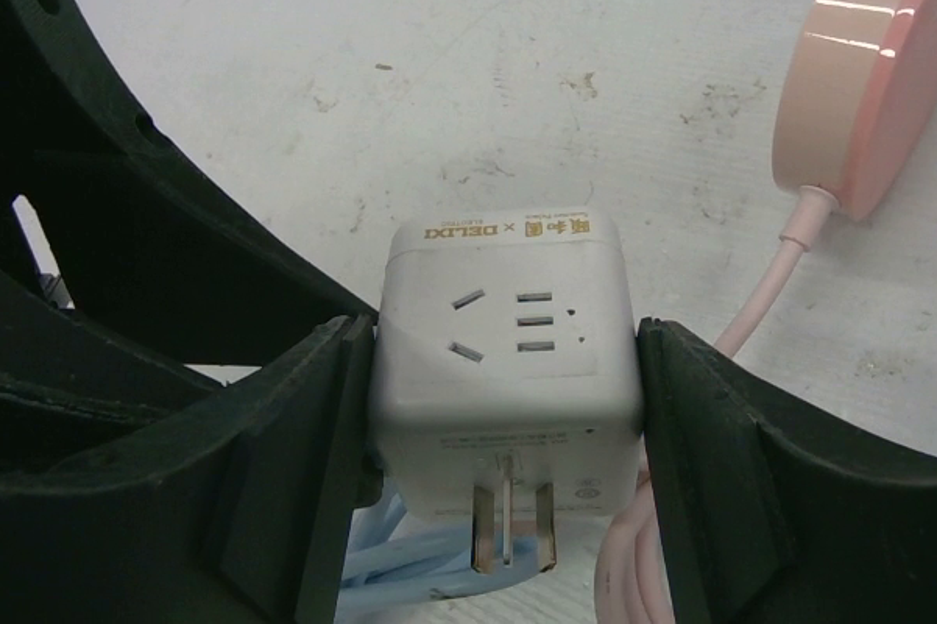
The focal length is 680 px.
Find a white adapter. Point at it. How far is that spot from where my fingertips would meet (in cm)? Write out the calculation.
Where the fingertips would meet: pixel (501, 331), depth ≈ 14.9 cm
White adapter: pixel (504, 389), depth ≈ 13.1 cm
Forward = object depth - fingertip depth = 13.1 - 14.9 = -1.8 cm
Right of the fingertips ≈ 0.1 cm
Down from the fingertips ≈ 0.9 cm
Distance = √(forward² + right² + down²) = √((-1.8)² + 0.1² + 0.9²) = 2.0 cm
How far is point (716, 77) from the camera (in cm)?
30.5
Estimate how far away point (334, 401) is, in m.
0.118
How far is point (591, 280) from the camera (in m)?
0.147
